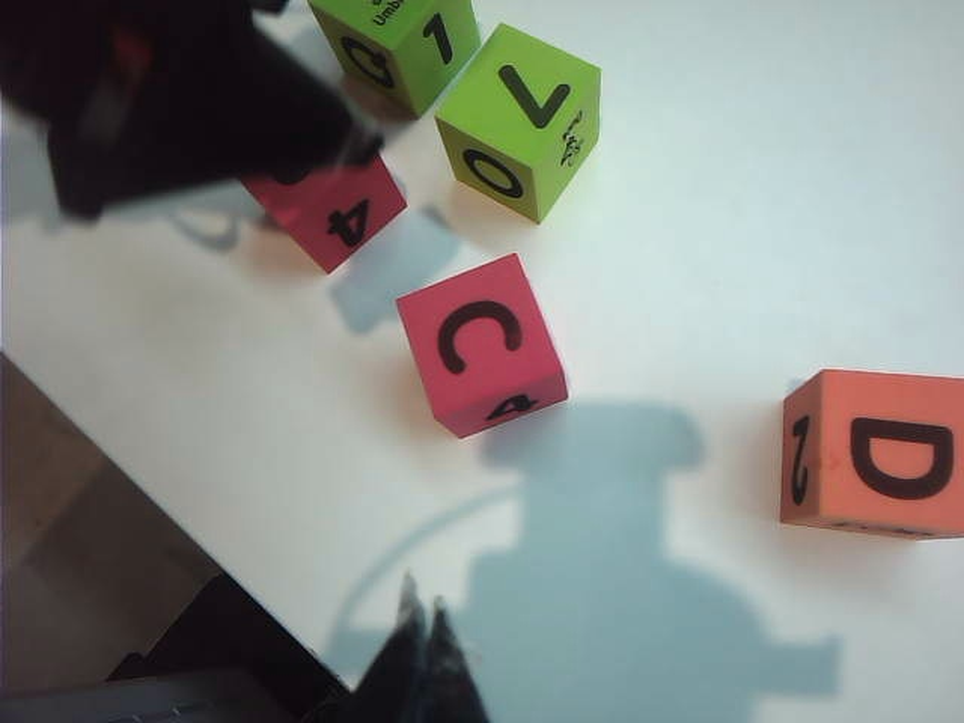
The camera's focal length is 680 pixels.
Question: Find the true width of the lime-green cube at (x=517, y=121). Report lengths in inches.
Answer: Around 2.7 in across.

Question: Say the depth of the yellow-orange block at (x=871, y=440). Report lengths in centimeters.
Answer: Roughly 22.5 cm from the viewpoint.

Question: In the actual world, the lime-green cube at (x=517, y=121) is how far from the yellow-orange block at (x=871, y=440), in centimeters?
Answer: Around 17.4 cm.

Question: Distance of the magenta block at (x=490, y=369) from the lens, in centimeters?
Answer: About 25.1 cm.

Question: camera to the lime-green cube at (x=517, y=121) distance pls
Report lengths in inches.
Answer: It's 10.8 in away.

